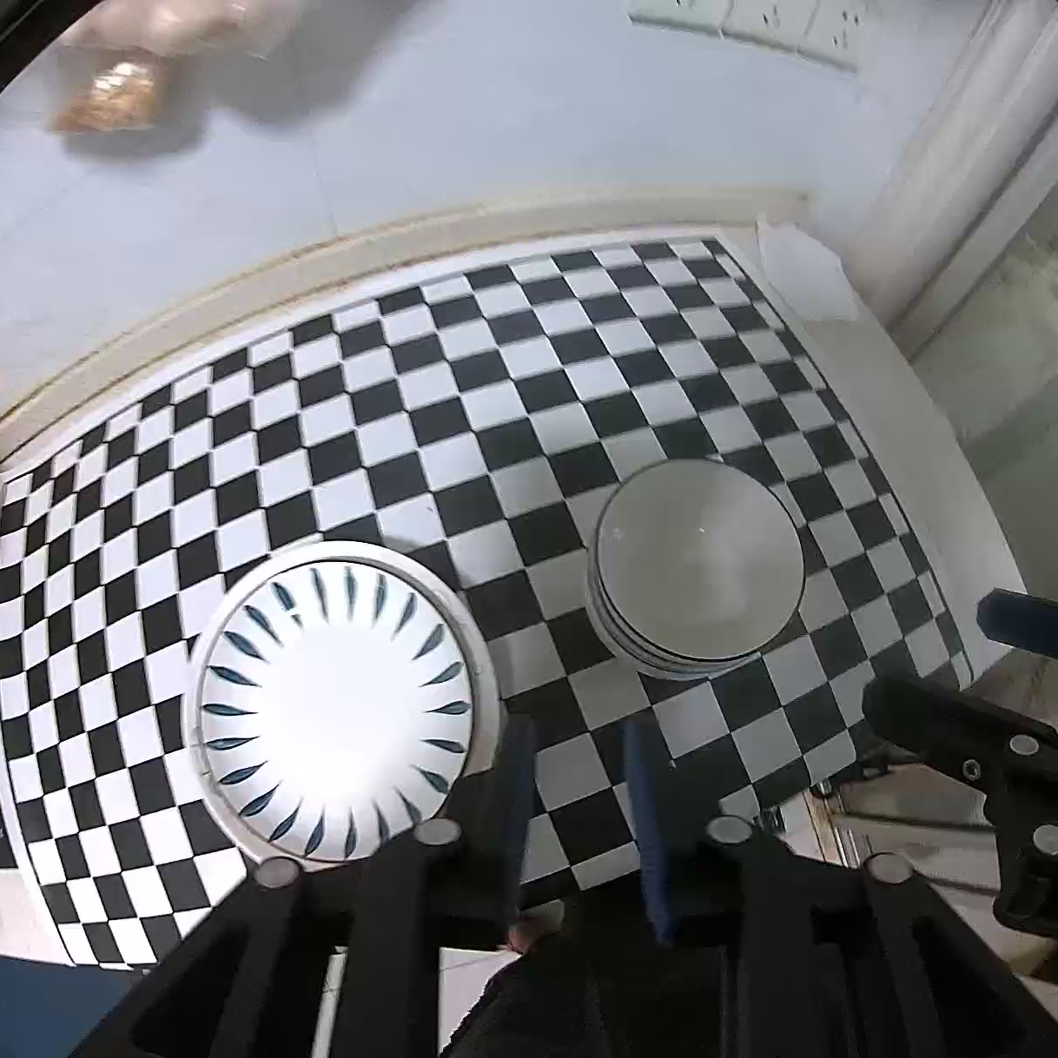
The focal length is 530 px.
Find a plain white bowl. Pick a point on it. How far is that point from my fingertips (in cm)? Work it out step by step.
Where the fingertips would meet: at (573, 725), depth: about 13.1 cm
Plain white bowl: at (699, 554), depth: about 27.4 cm
Forward = object depth - fingertip depth = 27.4 - 13.1 = 14.3 cm
Right of the fingertips: about 6.6 cm
Down from the fingertips: about -5.2 cm
Distance = sqrt(forward^2 + right^2 + down^2) = sqrt(14.3^2 + 6.6^2 + (-5.2)^2) = 16.6 cm
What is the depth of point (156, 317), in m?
0.350
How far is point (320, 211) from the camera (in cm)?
34.7
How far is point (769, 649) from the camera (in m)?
0.354
